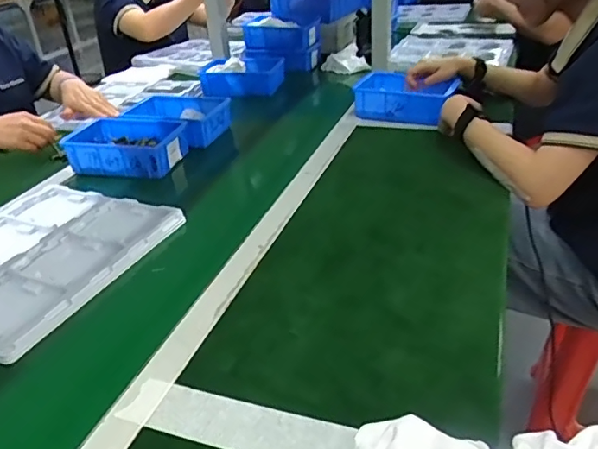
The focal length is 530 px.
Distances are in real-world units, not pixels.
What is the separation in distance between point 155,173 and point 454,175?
1.713 feet

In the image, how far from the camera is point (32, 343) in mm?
577

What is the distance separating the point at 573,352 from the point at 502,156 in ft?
1.548

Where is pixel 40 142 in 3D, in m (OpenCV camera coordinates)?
(-0.500, -0.158, 1.015)

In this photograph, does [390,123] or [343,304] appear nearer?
[343,304]

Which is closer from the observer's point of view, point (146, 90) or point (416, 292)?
point (416, 292)

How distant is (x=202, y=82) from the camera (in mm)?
1303

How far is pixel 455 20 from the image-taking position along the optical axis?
1751 mm

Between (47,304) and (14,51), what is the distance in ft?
3.073

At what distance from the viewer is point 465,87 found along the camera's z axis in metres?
1.096

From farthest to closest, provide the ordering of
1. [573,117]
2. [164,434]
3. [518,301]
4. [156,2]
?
[156,2]
[518,301]
[573,117]
[164,434]

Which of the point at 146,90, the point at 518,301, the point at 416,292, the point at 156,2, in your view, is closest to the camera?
the point at 416,292

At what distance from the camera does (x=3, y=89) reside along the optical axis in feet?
4.143

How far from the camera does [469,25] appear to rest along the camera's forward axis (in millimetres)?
1664

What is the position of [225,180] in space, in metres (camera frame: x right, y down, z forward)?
(-0.236, -0.141, 1.702)

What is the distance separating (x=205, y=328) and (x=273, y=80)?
2.813 ft

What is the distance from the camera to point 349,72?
142.6 centimetres

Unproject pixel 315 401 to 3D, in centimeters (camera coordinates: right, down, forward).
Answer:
(1.6, 16.6, 49.1)

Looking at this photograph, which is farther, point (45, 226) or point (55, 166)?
point (55, 166)

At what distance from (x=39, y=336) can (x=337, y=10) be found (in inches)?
48.91

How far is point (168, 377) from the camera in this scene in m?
0.526

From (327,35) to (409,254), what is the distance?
3.401 feet

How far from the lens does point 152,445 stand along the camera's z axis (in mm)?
460
